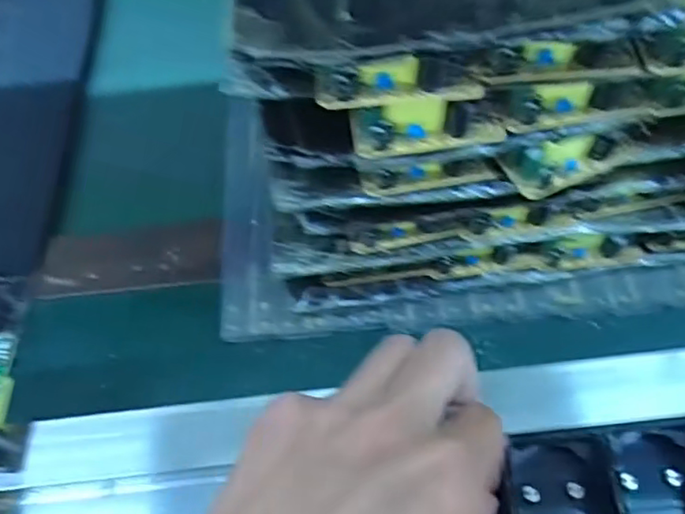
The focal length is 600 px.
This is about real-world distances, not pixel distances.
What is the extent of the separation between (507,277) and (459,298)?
0.031 metres

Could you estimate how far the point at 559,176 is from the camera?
283 millimetres

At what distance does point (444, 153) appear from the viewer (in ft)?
0.861

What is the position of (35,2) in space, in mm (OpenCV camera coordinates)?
(-275, -227, 536)

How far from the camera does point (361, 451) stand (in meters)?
0.186

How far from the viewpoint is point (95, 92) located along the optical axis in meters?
0.487

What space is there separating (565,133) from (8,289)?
34.7 centimetres

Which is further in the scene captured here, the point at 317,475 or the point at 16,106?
the point at 16,106

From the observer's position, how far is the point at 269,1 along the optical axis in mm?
231

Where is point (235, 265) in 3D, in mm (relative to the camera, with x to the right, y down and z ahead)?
(-69, 5, 385)

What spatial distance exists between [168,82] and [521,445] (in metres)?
0.398

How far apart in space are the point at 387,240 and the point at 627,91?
13.9 cm

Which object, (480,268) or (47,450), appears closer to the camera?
(47,450)

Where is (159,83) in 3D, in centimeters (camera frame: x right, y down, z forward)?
(-15.3, -14.5, 50.0)

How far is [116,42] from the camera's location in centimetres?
51.8

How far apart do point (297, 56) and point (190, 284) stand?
0.207m

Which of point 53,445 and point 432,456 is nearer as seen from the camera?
point 432,456

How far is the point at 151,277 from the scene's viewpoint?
39.1 centimetres

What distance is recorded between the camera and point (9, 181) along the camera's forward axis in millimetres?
434

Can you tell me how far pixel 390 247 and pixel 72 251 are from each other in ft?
0.717

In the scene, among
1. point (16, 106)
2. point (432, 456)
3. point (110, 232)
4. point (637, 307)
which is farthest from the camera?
point (16, 106)

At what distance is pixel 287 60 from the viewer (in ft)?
0.707

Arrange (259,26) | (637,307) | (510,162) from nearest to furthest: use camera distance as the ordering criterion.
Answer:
(259,26) < (510,162) < (637,307)
